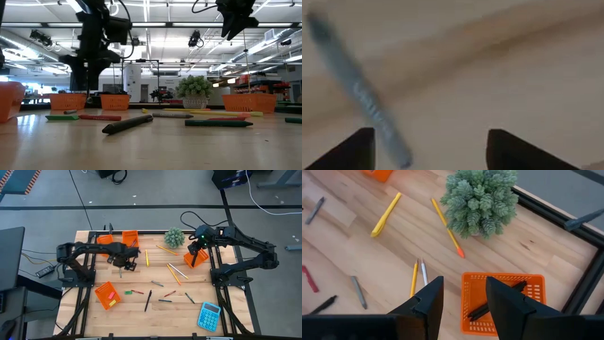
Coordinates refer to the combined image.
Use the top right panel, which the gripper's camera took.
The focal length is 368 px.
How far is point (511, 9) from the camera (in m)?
0.158
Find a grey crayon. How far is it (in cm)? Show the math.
Location: (359, 90)
Endpoints: (307, 13), (410, 164)
Span in the image = √((410 − 307)² + (164 − 13)²) = 183 px
True span ≈ 9.1 cm
Depth = focal length × true span / span in the image = 368 × 9.1 / 183 = 18.3 cm
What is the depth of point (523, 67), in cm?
16.9
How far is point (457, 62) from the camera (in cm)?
16.9
